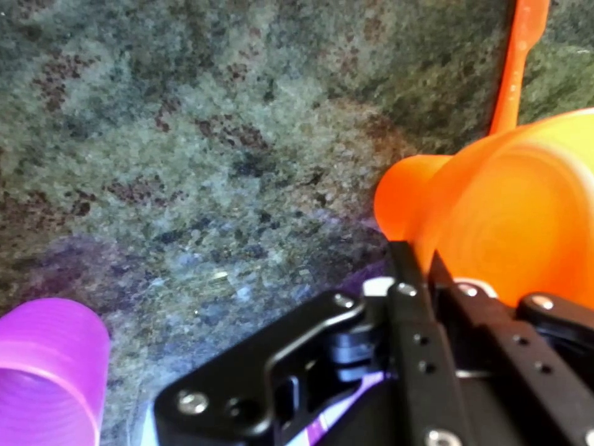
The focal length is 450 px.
Operator: How far from the camera would you say the spot at column 312, row 70 is (inches)?
Robot: approx. 10.1 inches
Operator: Estimate the distance between the camera and the spot at column 561, row 228. [inches]
Robot: approx. 7.5 inches
Operator: Please tell me the depth of the orange bowl at column 533, row 217 as seen from the camera. [inches]
Robot: approx. 7.5 inches
Operator: Camera-wise, the spot at column 451, row 77 or the spot at column 391, row 346, which is closer?
Robot: the spot at column 391, row 346
